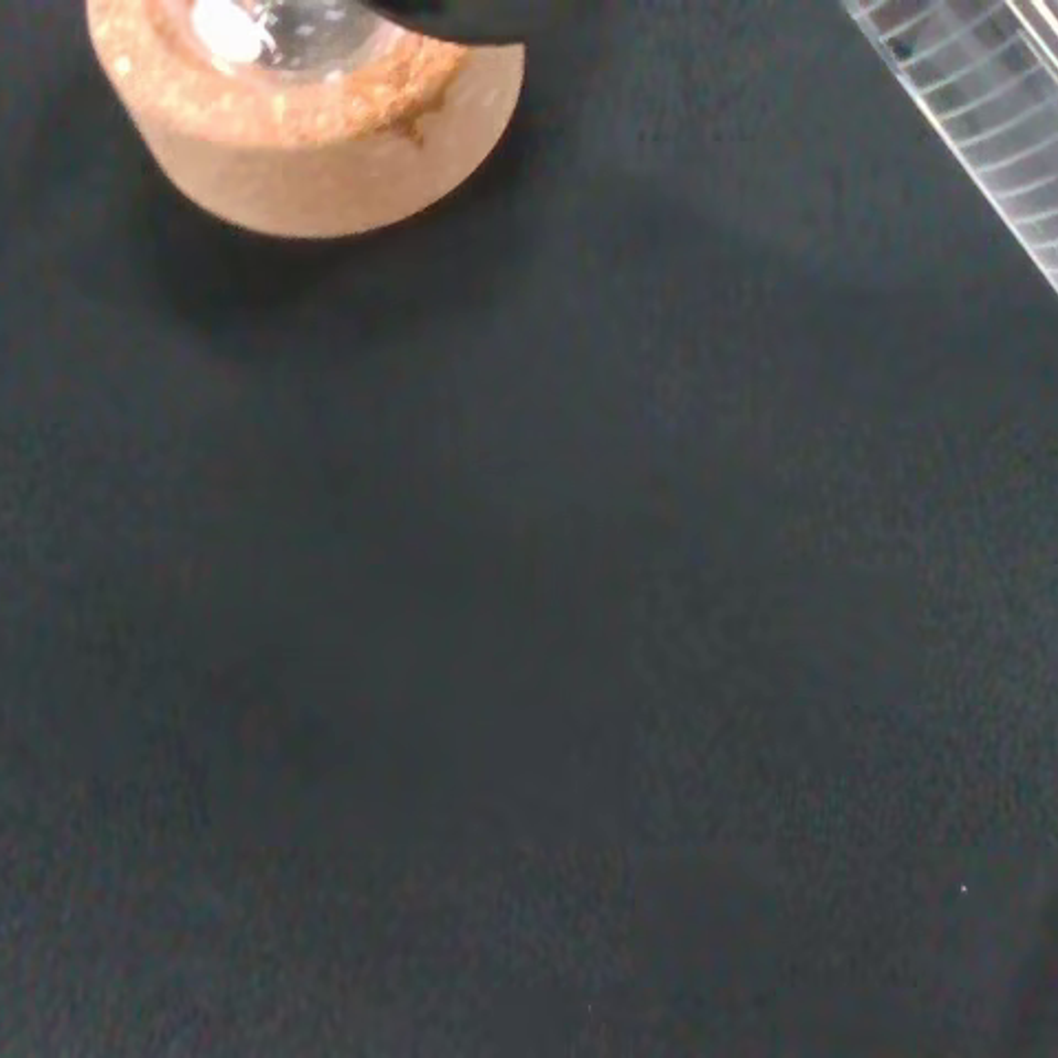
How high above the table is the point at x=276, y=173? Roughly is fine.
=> Its height is 2 cm.
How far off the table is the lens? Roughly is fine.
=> The camera is at 22 cm.
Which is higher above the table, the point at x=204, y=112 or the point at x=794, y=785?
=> It's the point at x=204, y=112.
